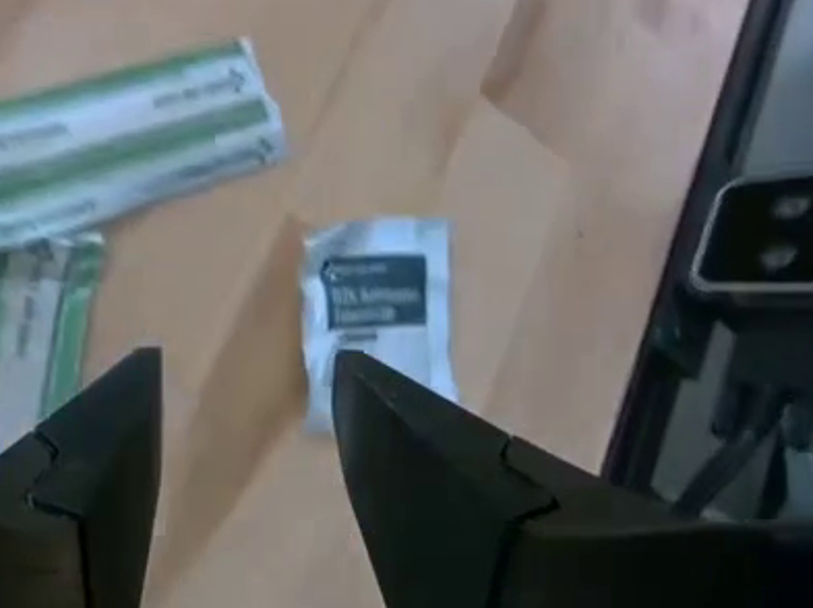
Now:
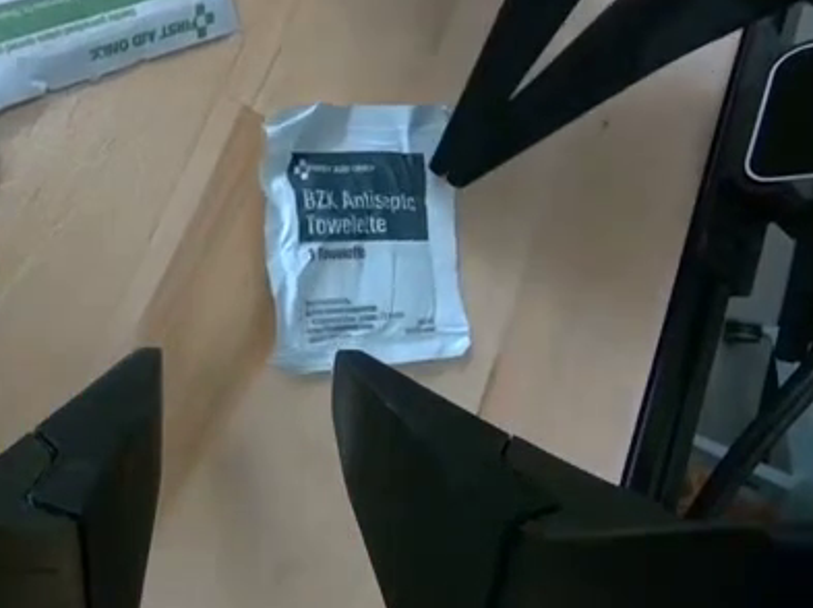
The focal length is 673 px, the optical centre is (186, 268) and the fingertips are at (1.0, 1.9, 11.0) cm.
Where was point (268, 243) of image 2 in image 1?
[304, 331]
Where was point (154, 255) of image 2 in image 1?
[215, 334]
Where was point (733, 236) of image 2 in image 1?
[684, 332]
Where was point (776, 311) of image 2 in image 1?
[717, 392]
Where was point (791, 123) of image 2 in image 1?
[731, 240]
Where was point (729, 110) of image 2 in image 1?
[683, 225]
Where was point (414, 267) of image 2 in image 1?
[416, 347]
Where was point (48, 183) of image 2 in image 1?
[144, 272]
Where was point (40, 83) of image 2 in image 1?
[143, 196]
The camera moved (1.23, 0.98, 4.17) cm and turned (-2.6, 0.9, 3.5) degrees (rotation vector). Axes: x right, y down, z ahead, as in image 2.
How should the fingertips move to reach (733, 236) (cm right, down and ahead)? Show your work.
Match in image 1: (684, 332)
Lens distortion: small
Without the rotation = (684, 332) rotated by (2.6, -0.9, -3.5) degrees = (669, 271)
Disparity in x = 669 - 733 = -64 px
Pixels from centre = 669 - 186 = 483 px
Depth = (focal length × move right - pixels from centre × move ahead) / disparity = (673 × 1.23 - 483 × 4.17) / (-64) = (827.79 - 2014.11) / (-64) = -1186.32 / (-64) = 18.5 cm
Right of the camera ≈ 15.3 cm
Down from the camera ≈ -0.9 cm
Offset = (right, down, depth) - fingertips = (15.3, -0.9, 18.5) - (1.0, 1.9, 11.0) = (14.3, -2.8, 7.5) cm
Between the fingers? no
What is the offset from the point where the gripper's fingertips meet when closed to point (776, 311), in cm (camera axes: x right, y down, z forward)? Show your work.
Match in image 1: (717, 392)
Lens distortion: small
Without the rotation = (717, 392) rotated by (2.6, -0.9, -3.5) degrees = (702, 328)
Disparity in x = 702 - 776 = -74 px
Pixels from centre = 702 - 186 = 516 px
Depth = (focal length × move right - pixels from centre × move ahead) / disparity = (673 × 1.23 - 516 × 4.17) / (-74) = (827.79 - 2151.72) / (-74) = -1323.93 / (-74) = 17.9 cm
Right of the camera ≈ 16.0 cm
Down from the camera ≈ 1.2 cm
Offset = (right, down, depth) - fingertips = (16.0, 1.2, 17.9) - (1.0, 1.9, 11.0) = (15.0, -0.7, 6.9) cm
Between the fingers? no
